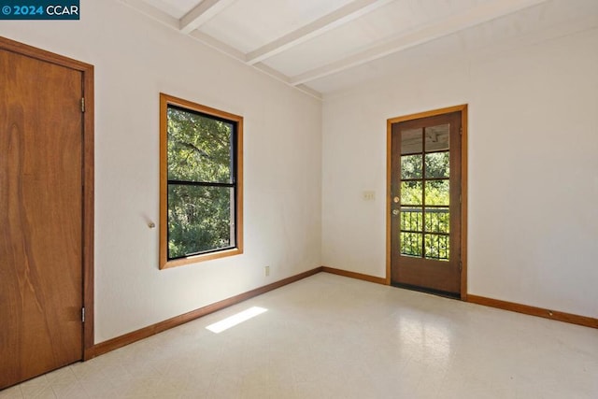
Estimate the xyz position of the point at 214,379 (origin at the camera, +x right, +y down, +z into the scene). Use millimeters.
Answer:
(-543, 1158, 1808)

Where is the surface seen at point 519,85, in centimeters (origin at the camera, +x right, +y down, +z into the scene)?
(224, -116, 287)

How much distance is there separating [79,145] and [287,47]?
2.03m

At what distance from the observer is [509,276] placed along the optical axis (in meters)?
2.93

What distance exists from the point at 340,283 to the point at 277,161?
6.14ft

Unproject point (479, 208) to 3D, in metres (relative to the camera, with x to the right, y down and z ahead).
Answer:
(2.00, 0.10, 3.11)

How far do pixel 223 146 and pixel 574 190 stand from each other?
3437 millimetres

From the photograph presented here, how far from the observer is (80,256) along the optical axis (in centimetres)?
201

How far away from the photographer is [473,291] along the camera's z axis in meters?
3.14

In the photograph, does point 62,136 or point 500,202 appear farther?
point 500,202

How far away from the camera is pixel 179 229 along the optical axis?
8.70 feet

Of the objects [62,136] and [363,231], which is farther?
[363,231]

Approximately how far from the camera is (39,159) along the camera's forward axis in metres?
1.84

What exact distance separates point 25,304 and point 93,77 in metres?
1.61

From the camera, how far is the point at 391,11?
95.7 inches

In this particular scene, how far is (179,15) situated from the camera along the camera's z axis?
8.14ft

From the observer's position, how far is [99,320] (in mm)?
2094

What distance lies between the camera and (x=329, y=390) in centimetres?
171

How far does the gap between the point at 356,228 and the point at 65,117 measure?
3.39 metres

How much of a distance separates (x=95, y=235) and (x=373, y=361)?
2.22 m

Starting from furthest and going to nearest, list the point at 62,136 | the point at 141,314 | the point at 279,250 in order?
the point at 279,250, the point at 141,314, the point at 62,136

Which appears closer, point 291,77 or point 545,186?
point 545,186

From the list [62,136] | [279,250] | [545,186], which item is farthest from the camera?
[279,250]
